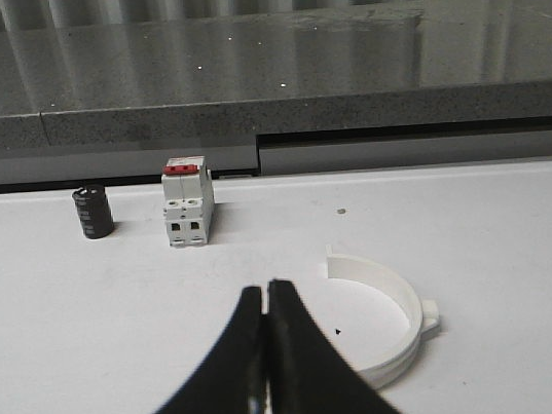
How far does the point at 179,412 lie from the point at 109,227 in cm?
45.8

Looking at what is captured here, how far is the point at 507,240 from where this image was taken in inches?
17.78

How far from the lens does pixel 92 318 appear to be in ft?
1.295

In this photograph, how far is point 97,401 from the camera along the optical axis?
12.88 inches

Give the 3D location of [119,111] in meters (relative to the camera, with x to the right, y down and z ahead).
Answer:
(-0.168, -0.103, 0.536)

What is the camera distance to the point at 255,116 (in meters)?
0.546

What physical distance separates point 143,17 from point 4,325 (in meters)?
0.875

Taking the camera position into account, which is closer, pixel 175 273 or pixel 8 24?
pixel 175 273

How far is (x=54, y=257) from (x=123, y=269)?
0.250ft

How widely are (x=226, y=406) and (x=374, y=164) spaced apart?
53.3 centimetres

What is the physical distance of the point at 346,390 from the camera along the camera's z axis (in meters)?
0.073

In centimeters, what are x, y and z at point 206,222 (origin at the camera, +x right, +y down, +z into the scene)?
(-6.5, 1.4, 47.2)

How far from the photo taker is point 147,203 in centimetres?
55.1

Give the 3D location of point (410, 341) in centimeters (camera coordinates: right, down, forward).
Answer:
(8.4, 8.4, 32.5)

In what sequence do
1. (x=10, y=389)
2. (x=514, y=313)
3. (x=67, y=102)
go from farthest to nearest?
(x=67, y=102) → (x=514, y=313) → (x=10, y=389)

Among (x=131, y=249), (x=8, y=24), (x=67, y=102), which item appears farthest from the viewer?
(x=8, y=24)

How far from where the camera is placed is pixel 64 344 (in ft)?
1.224

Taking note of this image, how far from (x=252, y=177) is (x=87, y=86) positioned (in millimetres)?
240

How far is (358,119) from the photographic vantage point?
55.0 cm

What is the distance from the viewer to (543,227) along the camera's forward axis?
46.5cm

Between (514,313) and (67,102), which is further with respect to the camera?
(67,102)

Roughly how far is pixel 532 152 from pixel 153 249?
0.430 meters
